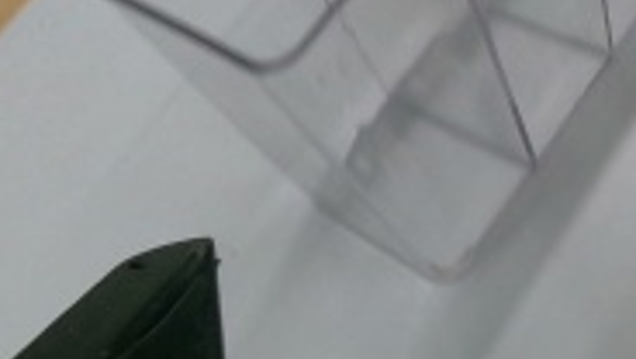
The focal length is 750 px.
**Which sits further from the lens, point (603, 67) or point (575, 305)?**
Point (603, 67).

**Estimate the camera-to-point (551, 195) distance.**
204mm.

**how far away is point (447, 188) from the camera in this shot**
186mm.

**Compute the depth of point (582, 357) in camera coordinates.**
180mm.

